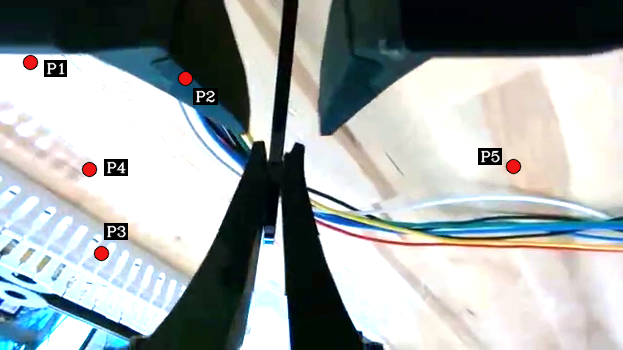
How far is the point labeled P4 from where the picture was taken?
236 mm

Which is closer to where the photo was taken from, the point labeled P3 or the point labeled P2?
the point labeled P2

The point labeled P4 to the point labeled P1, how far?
85 mm

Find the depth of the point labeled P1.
176 mm

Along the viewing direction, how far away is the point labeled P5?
174 mm

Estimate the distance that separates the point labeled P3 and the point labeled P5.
323 mm

